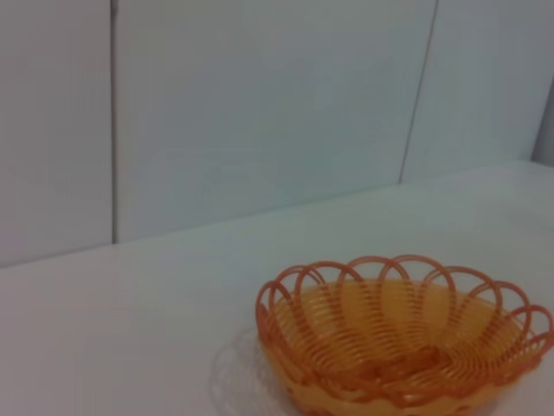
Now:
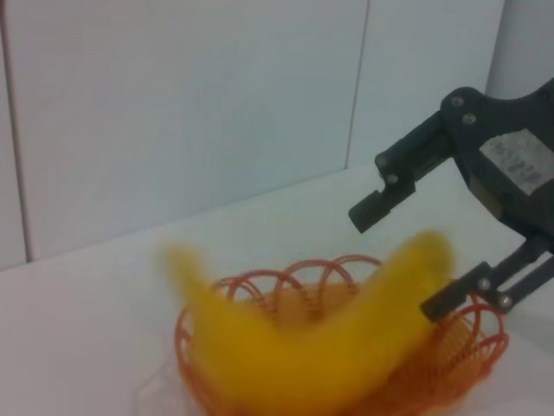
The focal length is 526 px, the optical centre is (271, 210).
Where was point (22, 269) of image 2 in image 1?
[111, 248]
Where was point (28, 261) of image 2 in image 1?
[113, 242]
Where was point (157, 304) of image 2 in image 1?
[227, 288]
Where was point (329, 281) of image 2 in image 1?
[387, 277]
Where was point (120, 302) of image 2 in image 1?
[195, 284]
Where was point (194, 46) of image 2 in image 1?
[270, 59]
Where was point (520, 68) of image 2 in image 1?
out of view
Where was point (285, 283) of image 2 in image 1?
[347, 275]
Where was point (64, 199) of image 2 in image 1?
[148, 191]
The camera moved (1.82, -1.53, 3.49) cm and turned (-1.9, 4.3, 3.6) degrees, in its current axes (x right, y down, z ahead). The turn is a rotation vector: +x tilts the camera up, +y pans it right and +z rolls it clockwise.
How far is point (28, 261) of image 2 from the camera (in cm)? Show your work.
Same point in image 1: (113, 242)
Lens distortion: small
Without the rotation = (113, 242) rotated by (1.9, -4.3, -3.6) degrees = (71, 236)
Shift in x = 71 - 28 = 43 px
Pixels from centre = 71 - 271 = -200 px
Depth = (focal length × move right - pixels from centre × move ahead) / shift = (526 × 1.82 - (-200) × 3.49) / 43 = (957.32 - (-698)) / 43 = 1655.32 / 43 = 38.5 cm
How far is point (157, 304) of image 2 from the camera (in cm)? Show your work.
Same point in image 1: (227, 288)
Lens distortion: small
Without the rotation = (227, 288) rotated by (1.9, -4.3, -3.6) degrees = (192, 275)
Shift in x = 192 - 157 = 35 px
Pixels from centre = 192 - 271 = -79 px
Depth = (focal length × move right - pixels from centre × move ahead) / shift = (526 × 1.82 - (-79) × 3.49) / 35 = (957.32 - (-275.71)) / 35 = 1233.03 / 35 = 35.2 cm
